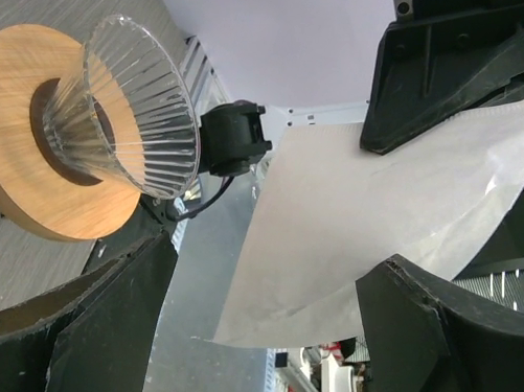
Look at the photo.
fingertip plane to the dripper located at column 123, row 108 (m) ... 0.13
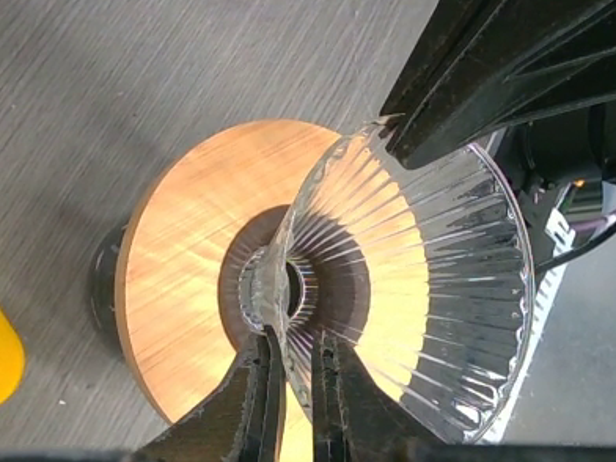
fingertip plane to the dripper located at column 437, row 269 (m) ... 0.05
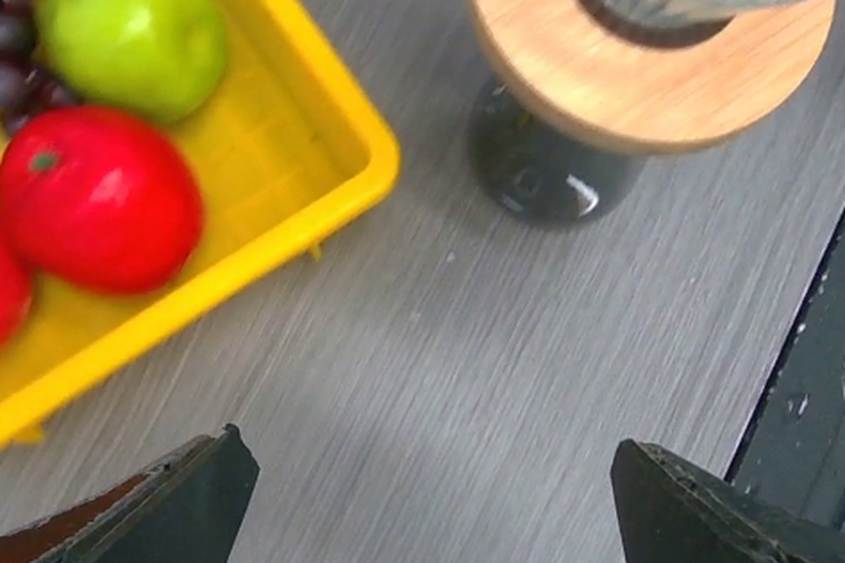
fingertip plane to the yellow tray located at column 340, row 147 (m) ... 0.20
